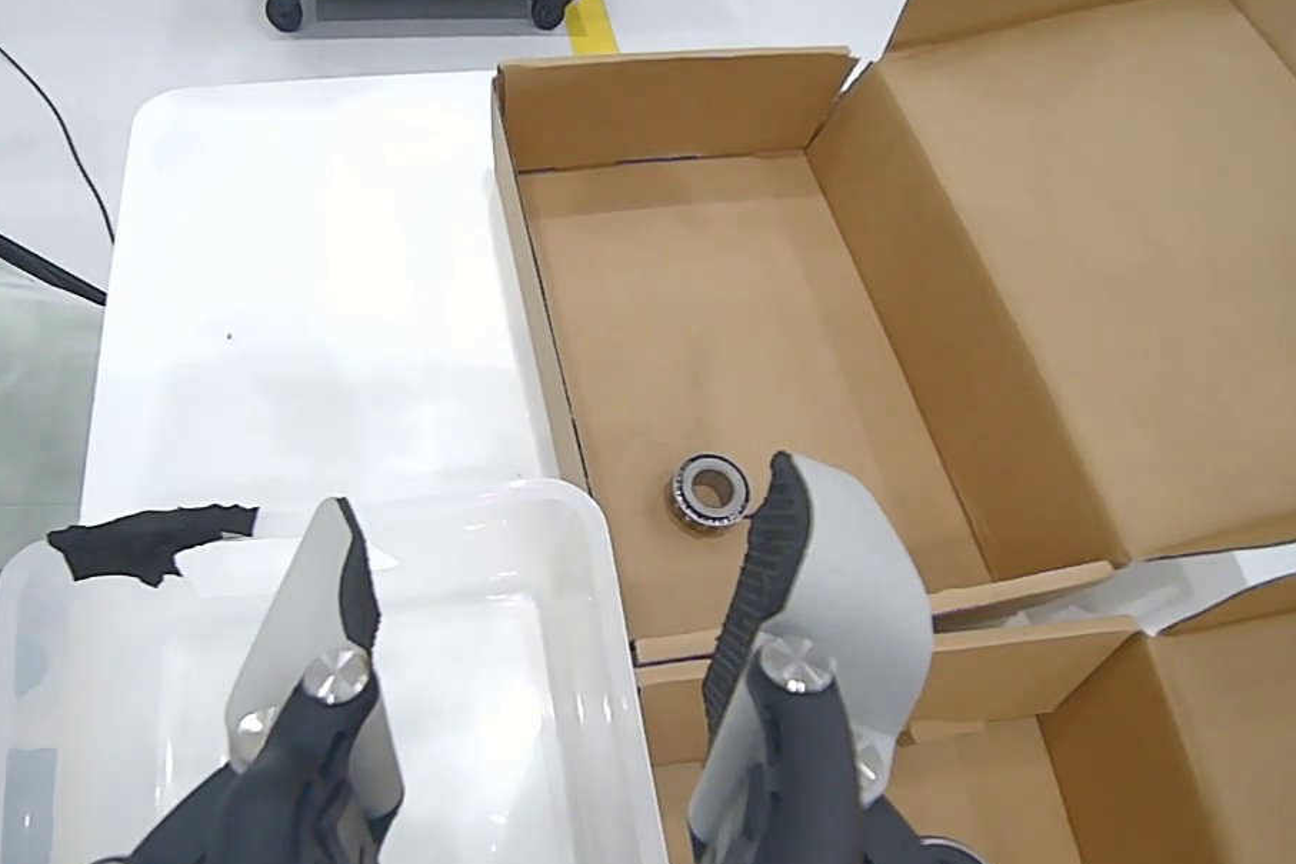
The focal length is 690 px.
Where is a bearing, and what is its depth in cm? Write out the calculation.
Position in the image: (708, 486)
Opposite edges: (709, 453), (709, 533)
Size in the image = 533 - 453 = 80 px
True size ≈ 3.9 cm
Depth = focal length * true size / size in the image = 690 * 3.9 / 80 = 33.6 cm
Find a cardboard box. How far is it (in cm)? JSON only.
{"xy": [766, 293], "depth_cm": 38.4}
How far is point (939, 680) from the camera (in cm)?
26.0
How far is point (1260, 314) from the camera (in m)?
0.283
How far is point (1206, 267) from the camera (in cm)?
29.6
